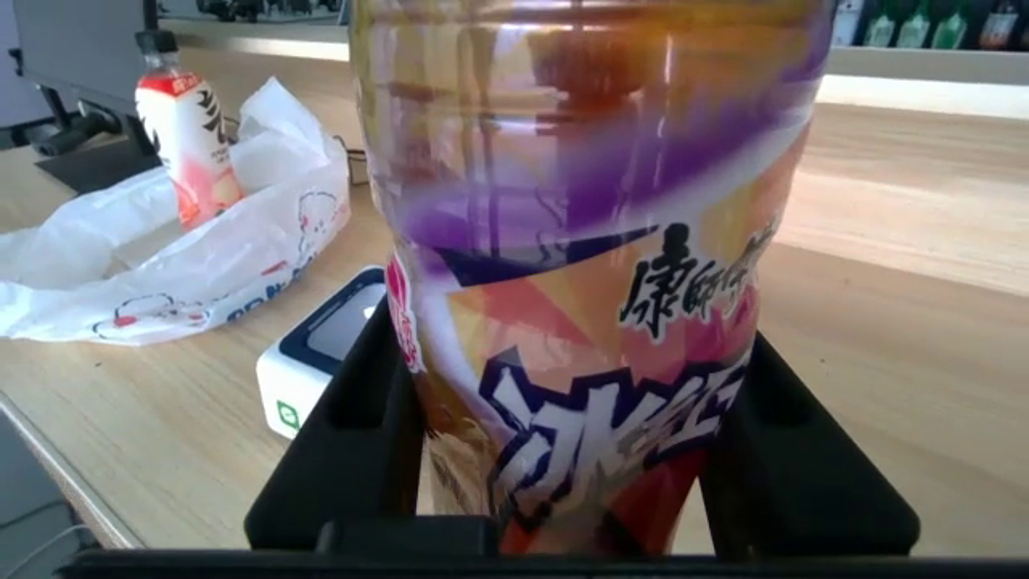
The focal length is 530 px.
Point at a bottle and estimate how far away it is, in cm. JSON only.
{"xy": [177, 98], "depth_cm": 45.5}
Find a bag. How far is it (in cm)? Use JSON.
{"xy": [113, 280], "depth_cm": 38.2}
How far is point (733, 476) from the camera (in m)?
0.079
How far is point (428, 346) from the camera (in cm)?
7.7
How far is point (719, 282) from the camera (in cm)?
6.7
